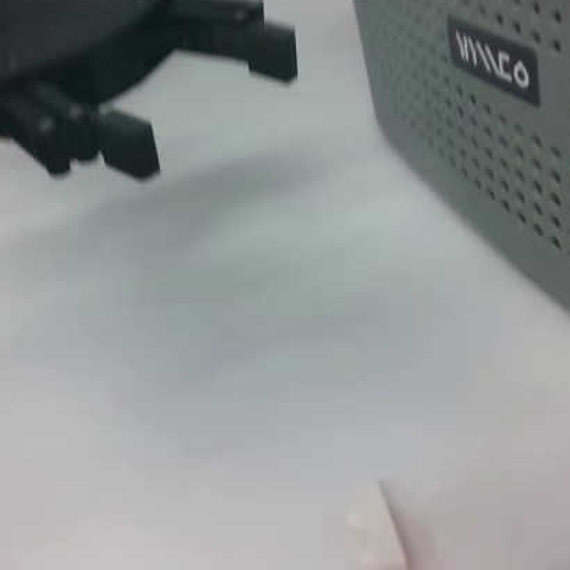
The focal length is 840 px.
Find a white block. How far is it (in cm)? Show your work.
Location: (371, 535)
Edge pixels: (349, 540), (395, 525)
Apparent size = sqrt((395 - 349)^2 + (540 - 525)^2) = 48 px
Physical size: about 1.7 cm
Distance from the camera = focal length * physical size / apparent size = 840 * 1.7 / 48 = 29.8 cm
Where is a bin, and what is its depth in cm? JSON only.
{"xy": [545, 125], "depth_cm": 29.8}
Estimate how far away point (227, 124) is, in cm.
54.0
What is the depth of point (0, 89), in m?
0.29
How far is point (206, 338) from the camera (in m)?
0.39
